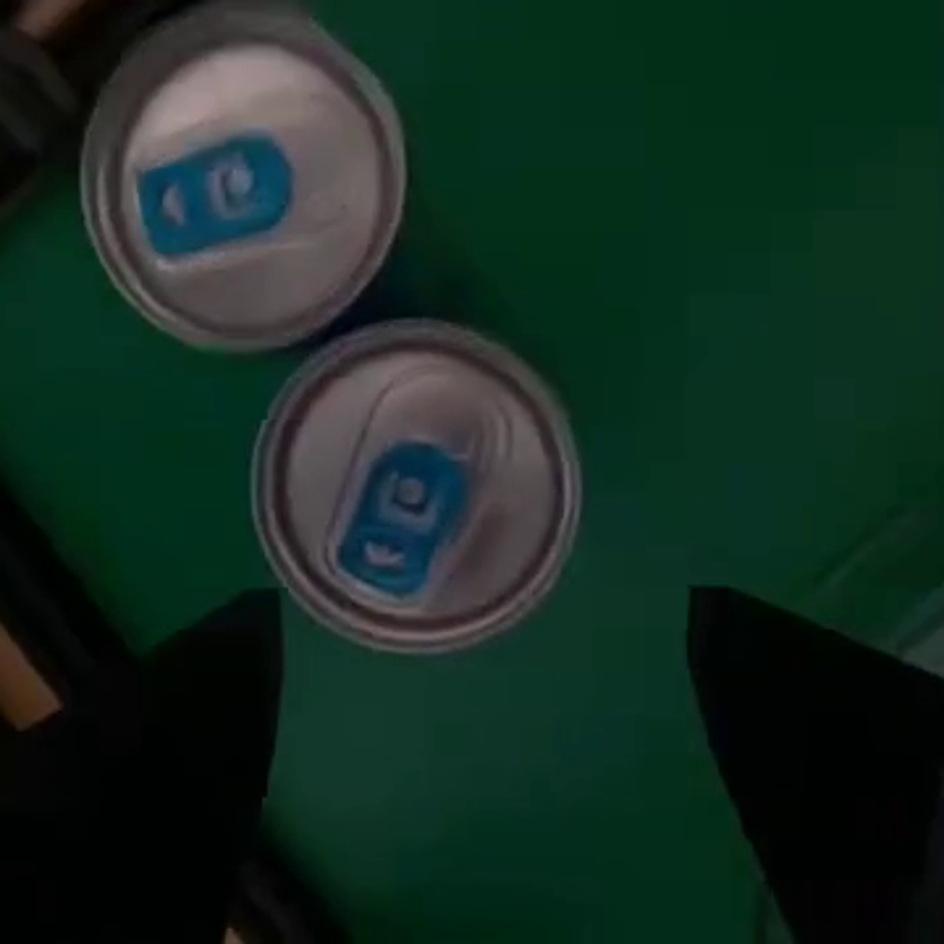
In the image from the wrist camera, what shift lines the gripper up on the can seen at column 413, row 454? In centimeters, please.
Left 0.8 cm; up 1.4 cm.

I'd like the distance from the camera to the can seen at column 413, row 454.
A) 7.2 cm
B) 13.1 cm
B

